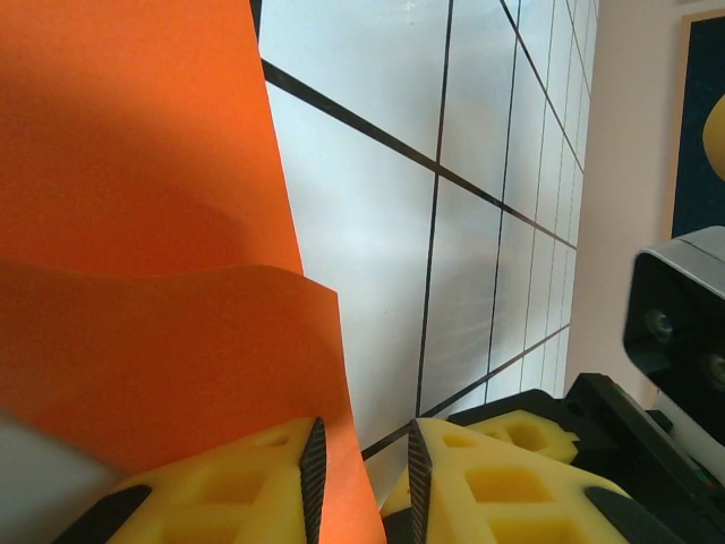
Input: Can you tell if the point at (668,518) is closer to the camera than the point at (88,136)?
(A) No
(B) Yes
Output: (A)
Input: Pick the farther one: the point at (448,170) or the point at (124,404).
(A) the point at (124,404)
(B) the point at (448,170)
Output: (B)
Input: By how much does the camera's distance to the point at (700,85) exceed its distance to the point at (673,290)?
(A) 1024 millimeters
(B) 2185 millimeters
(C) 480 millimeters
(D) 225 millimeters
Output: (C)
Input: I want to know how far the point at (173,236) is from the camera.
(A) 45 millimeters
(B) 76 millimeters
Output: (B)
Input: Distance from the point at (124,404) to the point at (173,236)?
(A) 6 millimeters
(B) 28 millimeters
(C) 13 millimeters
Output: (B)
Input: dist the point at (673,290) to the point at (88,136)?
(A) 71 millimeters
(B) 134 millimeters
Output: (B)
